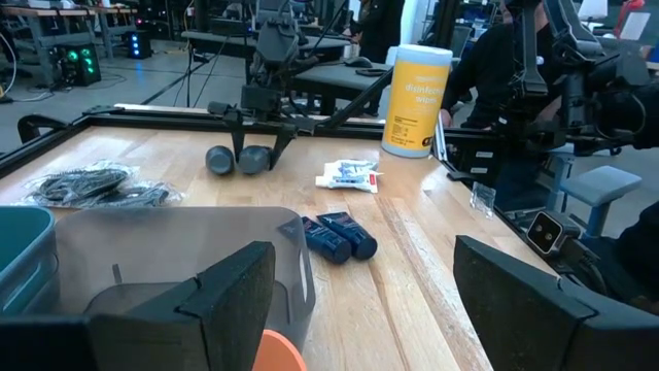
Q: How far does the teal bin at (33, 290) sit from the gripper fingertips? Use centimetres.
A: 26.2 centimeters
Q: How far must the jaws travel forward to reach the level of the grey bin at (134, 250)? Use centimetres.
A: 16.9 centimeters
Q: Operator check: the grey bin at (134, 250) left or right of TCP?
A: Left
